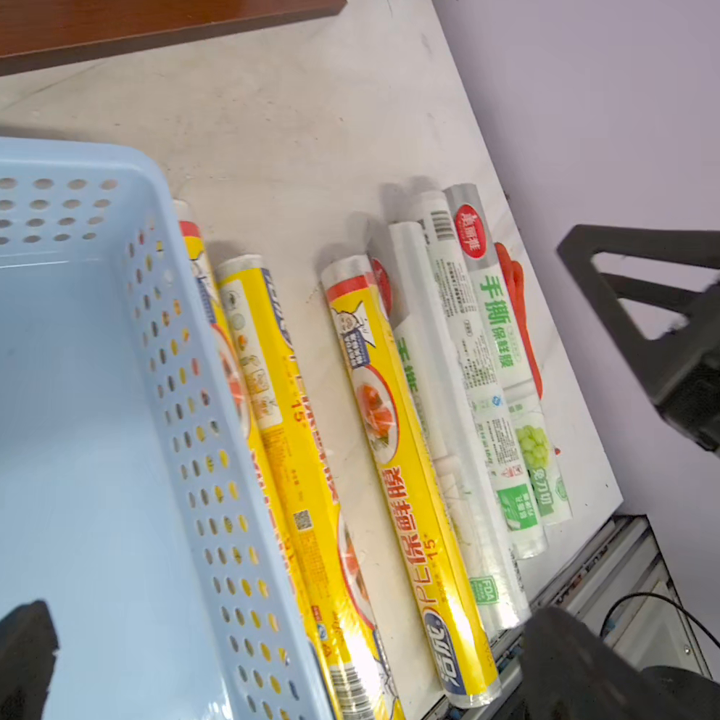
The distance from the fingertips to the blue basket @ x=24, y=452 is 207 mm.
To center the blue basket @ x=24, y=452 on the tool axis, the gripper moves 139 mm to the left and 65 mm down.
